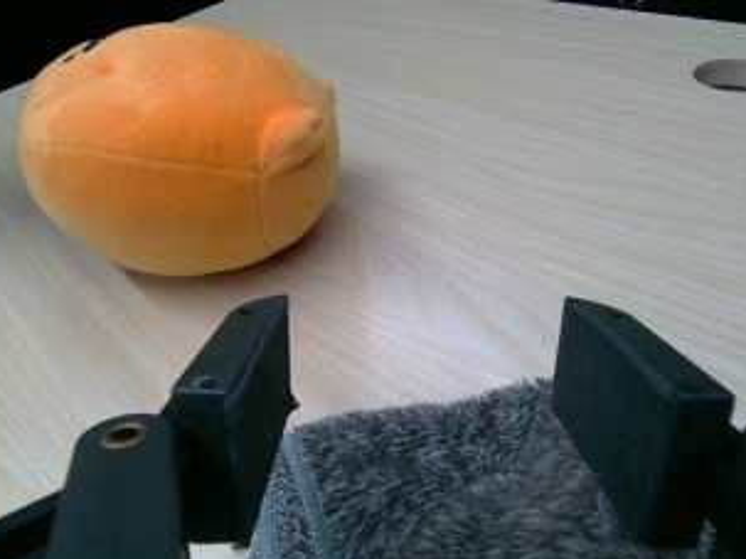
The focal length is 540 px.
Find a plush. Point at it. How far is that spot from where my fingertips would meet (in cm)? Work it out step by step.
Where the fingertips would meet: pixel (413, 326), depth ≈ 11.2 cm
Plush: pixel (171, 148), depth ≈ 20.3 cm
Forward = object depth - fingertip depth = 20.3 - 11.2 = 9.1 cm
Right of the fingertips ≈ -8.5 cm
Down from the fingertips ≈ -6.2 cm
Total distance = √(forward² + right² + down²) = √(9.1² + (-8.5)² + (-6.2)²) = 13.9 cm
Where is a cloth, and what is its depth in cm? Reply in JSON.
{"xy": [441, 493], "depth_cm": 15.0}
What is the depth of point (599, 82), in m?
0.359
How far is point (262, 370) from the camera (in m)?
0.081
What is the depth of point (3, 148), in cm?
42.7
